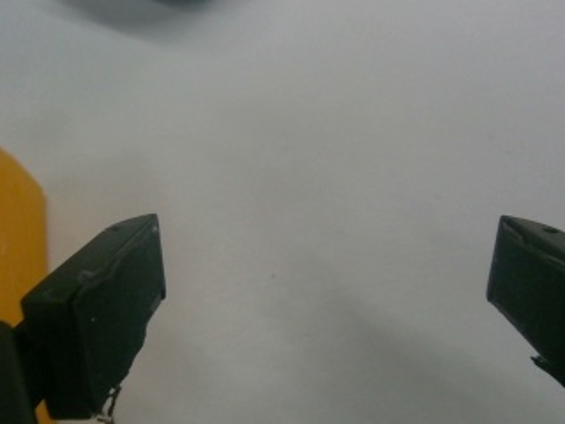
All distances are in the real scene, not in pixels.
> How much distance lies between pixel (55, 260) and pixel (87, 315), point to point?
10.5 cm
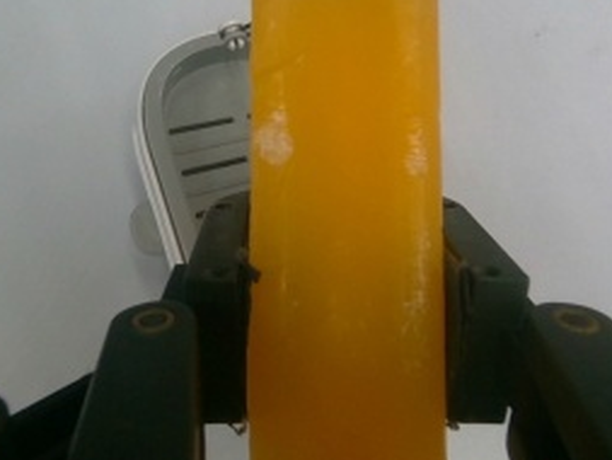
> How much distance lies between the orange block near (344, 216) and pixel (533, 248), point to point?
18.7 cm
